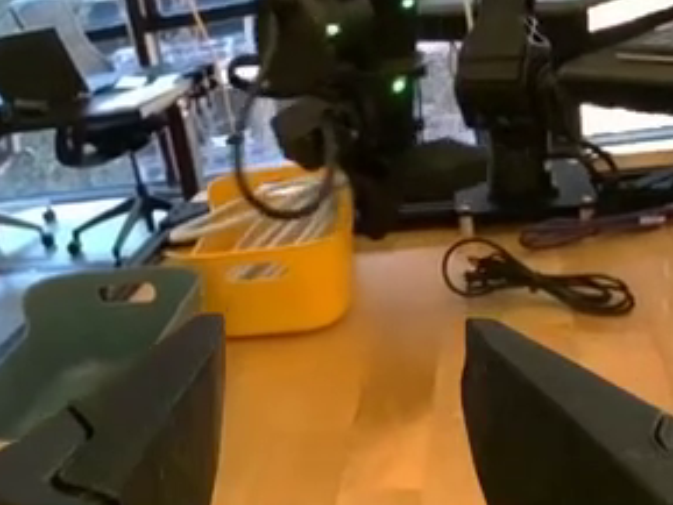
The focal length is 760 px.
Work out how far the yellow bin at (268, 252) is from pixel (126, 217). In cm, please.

Looks like 283.4 centimeters.

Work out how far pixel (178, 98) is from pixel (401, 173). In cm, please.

Looks like 172.0 centimeters.

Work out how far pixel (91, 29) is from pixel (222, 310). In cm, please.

Looks like 322.6 centimeters.

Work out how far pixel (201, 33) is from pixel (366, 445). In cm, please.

Looks like 320.0 centimeters.

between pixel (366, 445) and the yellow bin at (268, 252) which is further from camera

Probably the yellow bin at (268, 252).

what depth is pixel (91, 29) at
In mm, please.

Depth: 3421 millimeters.

